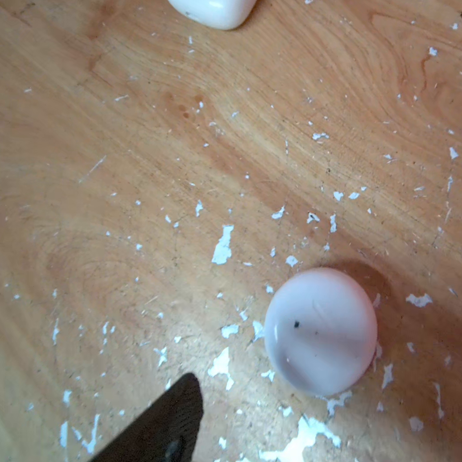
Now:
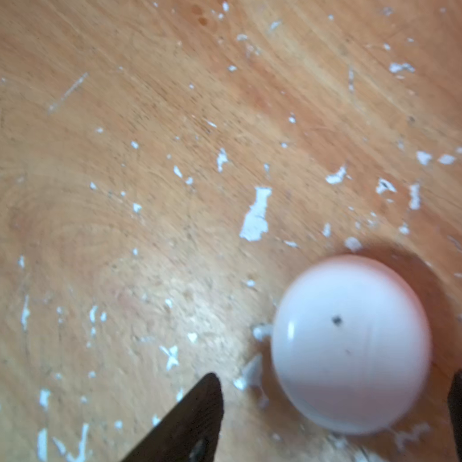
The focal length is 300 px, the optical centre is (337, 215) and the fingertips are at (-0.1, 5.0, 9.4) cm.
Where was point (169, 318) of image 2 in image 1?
[160, 326]
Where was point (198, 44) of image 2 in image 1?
[182, 130]
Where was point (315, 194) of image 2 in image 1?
[264, 227]
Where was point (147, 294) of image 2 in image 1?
[145, 310]
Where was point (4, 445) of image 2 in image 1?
[35, 437]
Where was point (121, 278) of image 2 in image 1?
[127, 299]
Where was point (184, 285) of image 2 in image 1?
[172, 301]
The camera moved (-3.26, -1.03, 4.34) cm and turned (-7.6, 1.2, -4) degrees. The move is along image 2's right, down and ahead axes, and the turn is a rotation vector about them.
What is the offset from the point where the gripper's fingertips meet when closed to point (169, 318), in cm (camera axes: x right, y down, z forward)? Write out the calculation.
Same point in image 1: (160, 326)
Lens distortion: small
With the camera's turn undone = (160, 326) rotated by (7.6, -1.2, 4) degrees = (152, 271)
Parallax in y = 271 - 318 = -47 px
Pixels from centre = 271 - 215 = 56 px
Depth = (focal length * move down - pixels from centre * move ahead) / parallax = (300 * (-1.03) - 56 * 4.34) / (-47) = (-309 - 243.04) / (-47) = -552.04 / (-47) = 11.7 cm
Right of the camera ≈ -6.5 cm
Down from the camera ≈ 3.8 cm
From the fingertips = (right, down, depth) - fingertips = (-6.5, 3.8, 11.7) - (-0.1, 5.0, 9.4) = (-6.4, -1.2, 2.3) cm
Between the fingers? no
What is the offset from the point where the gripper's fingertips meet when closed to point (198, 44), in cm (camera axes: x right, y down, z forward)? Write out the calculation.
Same point in image 1: (182, 130)
Lens distortion: small
With the camera's turn undone = (182, 130) rotated by (7.6, -1.2, 4) degrees = (174, 72)
Parallax in y = 72 - 44 = 28 px
Pixels from centre = 72 - 215 = -143 px
Depth = (focal length * move down - pixels from centre * move ahead) / parallax = (300 * (-1.03) - (-143) * 4.34) / 28 = (-309 - (-620.62)) / 28 = 311.62 / 28 = 11.1 cm
Right of the camera ≈ -5.1 cm
Down from the camera ≈ -5.9 cm
From the fingertips = (right, down, depth) - fingertips = (-5.1, -5.9, 11.1) - (-0.1, 5.0, 9.4) = (-5.0, -10.9, 1.7) cm
Between the fingers? no
